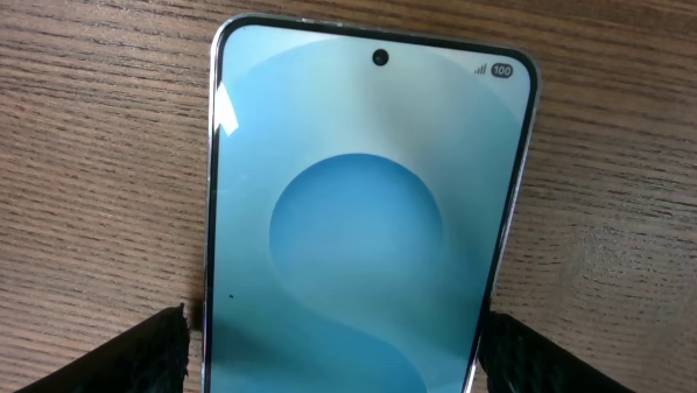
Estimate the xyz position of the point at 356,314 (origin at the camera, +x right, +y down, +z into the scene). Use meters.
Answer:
(0.002, 0.030, 0.095)

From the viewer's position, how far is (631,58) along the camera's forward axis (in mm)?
90

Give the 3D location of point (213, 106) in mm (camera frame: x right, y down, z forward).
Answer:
(-30, -20, 85)

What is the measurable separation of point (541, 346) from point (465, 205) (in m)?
0.034

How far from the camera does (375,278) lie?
9.3 centimetres

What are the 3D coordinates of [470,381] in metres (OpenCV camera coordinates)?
(0.034, 0.052, 0.105)

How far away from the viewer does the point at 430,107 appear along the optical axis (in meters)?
0.086

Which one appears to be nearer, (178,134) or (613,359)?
(178,134)

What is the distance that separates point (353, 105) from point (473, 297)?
0.189ft

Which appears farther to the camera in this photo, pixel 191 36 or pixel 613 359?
pixel 613 359

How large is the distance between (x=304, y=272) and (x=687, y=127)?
101mm

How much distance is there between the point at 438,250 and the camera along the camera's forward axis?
3.65 inches

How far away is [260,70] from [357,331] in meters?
0.067

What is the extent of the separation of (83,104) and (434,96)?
0.268 feet

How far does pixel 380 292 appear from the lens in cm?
9.4

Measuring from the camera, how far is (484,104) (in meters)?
0.087

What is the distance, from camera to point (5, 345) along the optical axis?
101 mm

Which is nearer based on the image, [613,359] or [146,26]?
[146,26]

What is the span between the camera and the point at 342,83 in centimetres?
8.4

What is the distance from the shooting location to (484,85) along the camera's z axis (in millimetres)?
86

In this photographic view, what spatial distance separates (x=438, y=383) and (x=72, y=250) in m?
0.103
